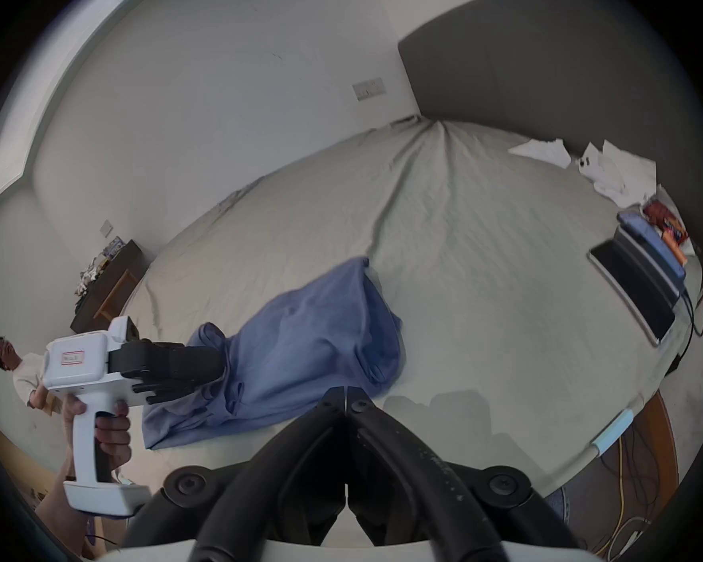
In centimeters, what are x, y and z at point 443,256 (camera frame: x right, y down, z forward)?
(11.9, -3.2, 27.8)

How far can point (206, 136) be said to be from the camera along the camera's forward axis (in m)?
0.993

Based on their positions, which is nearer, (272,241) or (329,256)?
(329,256)

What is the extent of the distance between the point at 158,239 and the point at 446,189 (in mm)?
1904

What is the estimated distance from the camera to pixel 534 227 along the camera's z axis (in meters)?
0.251

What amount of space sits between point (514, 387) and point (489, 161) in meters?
0.501

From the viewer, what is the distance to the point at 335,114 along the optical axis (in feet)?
3.532

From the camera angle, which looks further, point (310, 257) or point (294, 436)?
point (310, 257)

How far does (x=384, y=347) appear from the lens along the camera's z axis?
19.6 cm

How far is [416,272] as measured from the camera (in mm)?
277

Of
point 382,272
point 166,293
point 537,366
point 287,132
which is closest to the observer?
point 537,366

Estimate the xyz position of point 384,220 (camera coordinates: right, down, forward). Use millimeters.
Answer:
(57, -105, 383)

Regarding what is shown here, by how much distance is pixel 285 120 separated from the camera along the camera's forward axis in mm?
1055

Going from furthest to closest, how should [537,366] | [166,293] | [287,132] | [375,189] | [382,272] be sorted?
[287,132] → [166,293] → [375,189] → [382,272] → [537,366]

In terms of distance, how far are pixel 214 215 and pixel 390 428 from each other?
4.281ft

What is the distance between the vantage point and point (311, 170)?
0.855m

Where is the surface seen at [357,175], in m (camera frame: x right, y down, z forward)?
(0.016, -0.302, 0.605)

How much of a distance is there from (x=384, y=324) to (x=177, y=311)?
0.533 m

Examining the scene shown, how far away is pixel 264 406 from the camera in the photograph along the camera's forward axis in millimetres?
193

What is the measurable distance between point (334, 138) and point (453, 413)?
140.5 centimetres

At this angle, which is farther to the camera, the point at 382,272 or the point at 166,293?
the point at 166,293

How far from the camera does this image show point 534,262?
0.217 m

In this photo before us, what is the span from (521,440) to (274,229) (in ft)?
1.963
